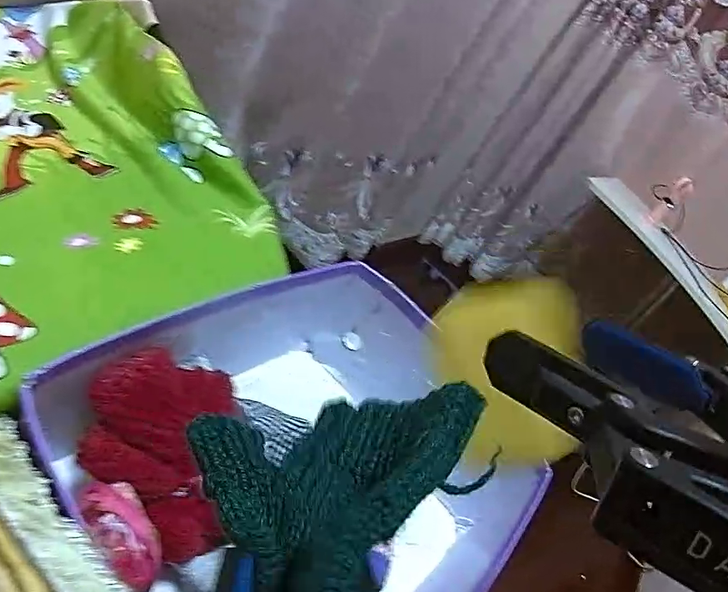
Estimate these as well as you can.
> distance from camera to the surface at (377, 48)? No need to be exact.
89cm.
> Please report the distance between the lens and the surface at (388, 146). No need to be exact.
114cm.
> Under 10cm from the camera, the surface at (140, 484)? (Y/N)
N.
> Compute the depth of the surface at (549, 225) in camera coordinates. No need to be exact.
172cm.
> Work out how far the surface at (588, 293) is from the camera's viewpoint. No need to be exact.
177cm.
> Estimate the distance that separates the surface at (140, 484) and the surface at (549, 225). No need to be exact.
170cm.
